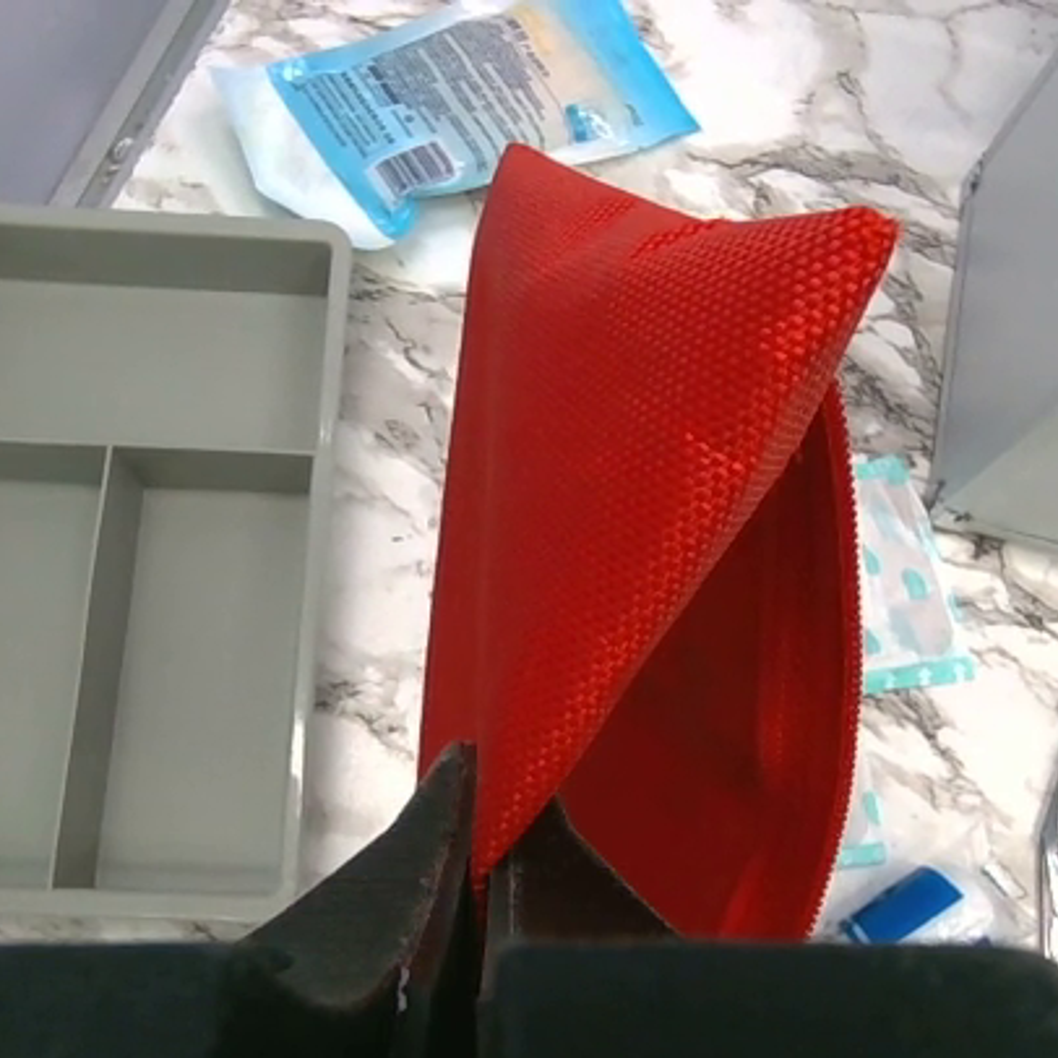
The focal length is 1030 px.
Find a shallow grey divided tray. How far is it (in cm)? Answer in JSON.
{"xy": [69, 728], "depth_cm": 31.2}
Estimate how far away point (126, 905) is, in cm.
30.4
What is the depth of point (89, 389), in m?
0.37
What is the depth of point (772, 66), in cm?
42.8
